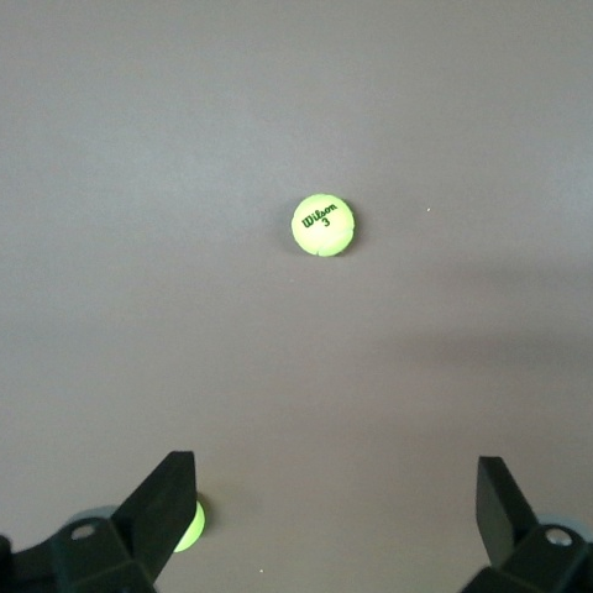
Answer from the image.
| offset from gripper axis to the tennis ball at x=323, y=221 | 0.036 metres to the left, then 0.116 metres up |
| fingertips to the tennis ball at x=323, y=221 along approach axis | 0.350 metres |
